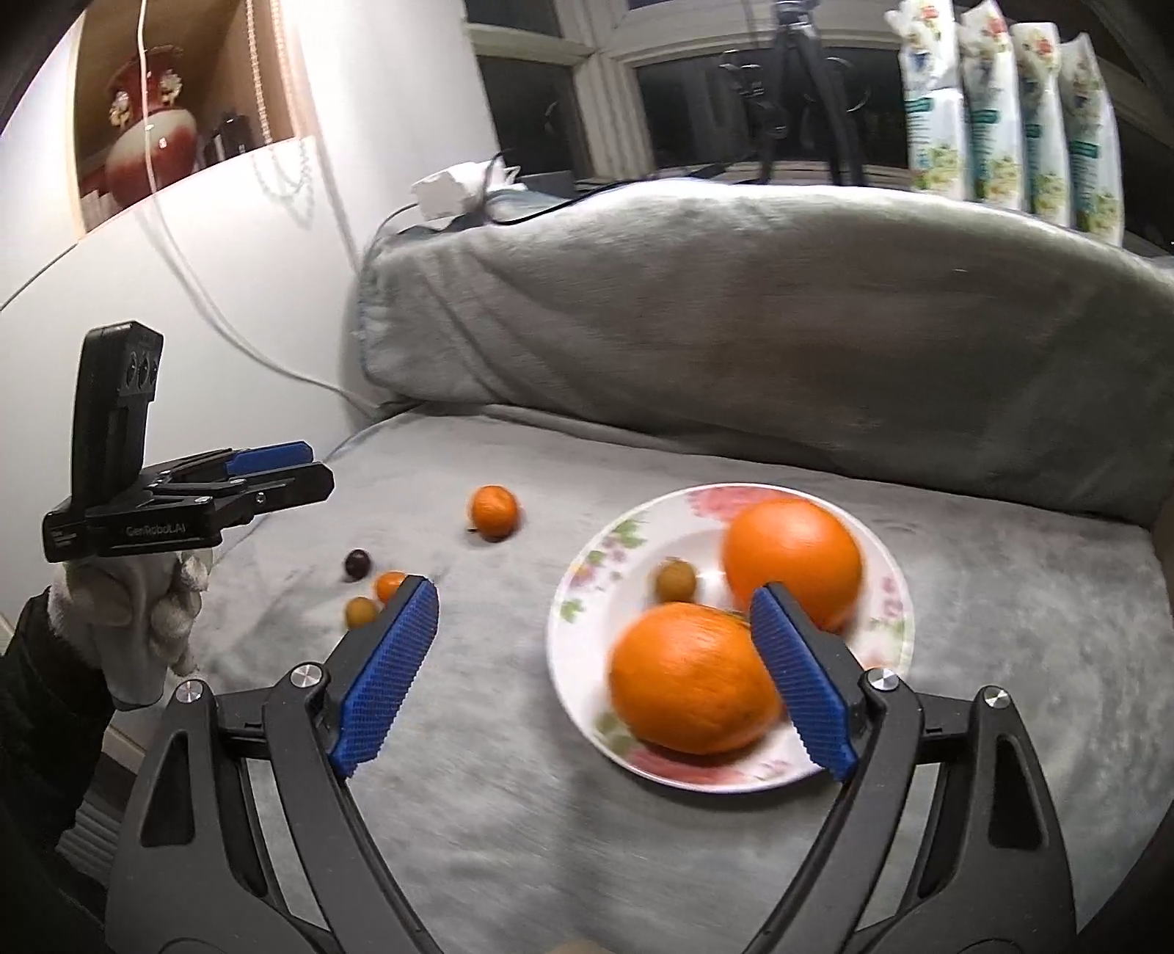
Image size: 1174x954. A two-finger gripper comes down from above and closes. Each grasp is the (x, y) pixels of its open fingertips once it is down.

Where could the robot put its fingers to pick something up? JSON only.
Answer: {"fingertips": [[338, 578], [380, 551]]}

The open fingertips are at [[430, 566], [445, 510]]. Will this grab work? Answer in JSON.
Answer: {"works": false, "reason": "misses"}

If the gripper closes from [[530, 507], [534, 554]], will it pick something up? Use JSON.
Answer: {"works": false, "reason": "slips"}

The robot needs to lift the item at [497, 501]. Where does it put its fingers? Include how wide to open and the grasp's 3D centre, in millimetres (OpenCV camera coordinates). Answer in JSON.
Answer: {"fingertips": [[467, 557], [520, 485]], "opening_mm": 78, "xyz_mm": [-70, 41, 324]}

